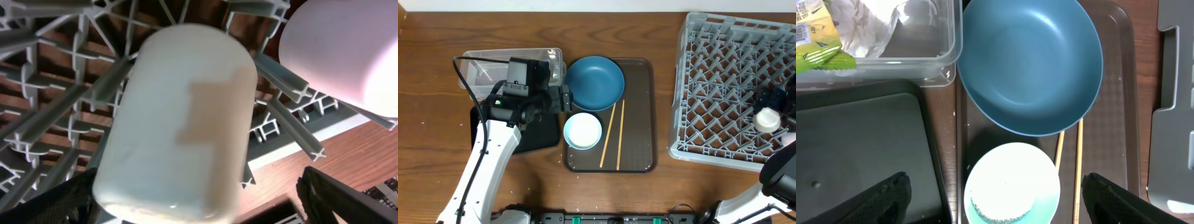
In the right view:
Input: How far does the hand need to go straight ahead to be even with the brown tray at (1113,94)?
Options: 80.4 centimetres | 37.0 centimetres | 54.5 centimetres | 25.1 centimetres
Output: 25.1 centimetres
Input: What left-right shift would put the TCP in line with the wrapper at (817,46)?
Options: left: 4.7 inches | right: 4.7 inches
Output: left: 4.7 inches
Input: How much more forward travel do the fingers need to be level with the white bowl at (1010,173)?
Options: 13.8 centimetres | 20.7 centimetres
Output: 13.8 centimetres
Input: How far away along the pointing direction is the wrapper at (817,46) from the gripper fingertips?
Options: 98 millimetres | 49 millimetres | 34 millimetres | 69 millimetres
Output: 69 millimetres
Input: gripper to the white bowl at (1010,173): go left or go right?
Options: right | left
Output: right
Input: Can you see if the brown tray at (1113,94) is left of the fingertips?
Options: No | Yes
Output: No
